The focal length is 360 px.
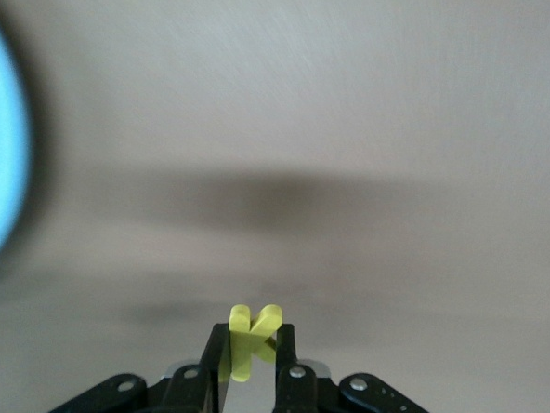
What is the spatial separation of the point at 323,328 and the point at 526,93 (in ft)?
0.539

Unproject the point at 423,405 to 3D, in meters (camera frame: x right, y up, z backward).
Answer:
(0.094, -0.126, -0.225)

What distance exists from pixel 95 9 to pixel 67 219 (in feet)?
0.345

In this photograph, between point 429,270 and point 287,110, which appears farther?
point 429,270

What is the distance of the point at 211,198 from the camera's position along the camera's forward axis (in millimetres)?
191

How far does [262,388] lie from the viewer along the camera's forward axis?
0.221 meters

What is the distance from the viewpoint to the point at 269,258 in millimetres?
200

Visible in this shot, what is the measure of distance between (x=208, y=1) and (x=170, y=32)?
2.3 centimetres

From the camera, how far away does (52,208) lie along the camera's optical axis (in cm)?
19.0

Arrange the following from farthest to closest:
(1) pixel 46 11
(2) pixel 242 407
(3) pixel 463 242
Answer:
(2) pixel 242 407 > (3) pixel 463 242 > (1) pixel 46 11

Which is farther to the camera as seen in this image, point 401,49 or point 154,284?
point 154,284

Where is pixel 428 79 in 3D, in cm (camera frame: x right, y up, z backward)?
(7.6, 6.3, -17.7)

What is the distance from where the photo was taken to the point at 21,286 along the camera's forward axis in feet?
0.661

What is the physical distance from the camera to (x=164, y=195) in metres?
0.190

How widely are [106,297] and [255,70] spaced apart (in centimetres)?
14.9

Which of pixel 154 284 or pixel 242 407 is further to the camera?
pixel 242 407

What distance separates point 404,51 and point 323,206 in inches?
3.38

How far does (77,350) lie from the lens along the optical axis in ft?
0.698

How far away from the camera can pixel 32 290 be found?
202 millimetres

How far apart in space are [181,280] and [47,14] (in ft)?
0.480

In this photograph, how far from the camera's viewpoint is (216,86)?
0.177m

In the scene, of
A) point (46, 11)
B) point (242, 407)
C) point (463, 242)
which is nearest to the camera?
point (46, 11)

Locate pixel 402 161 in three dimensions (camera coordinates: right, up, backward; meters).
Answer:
(0.066, 0.023, -0.187)
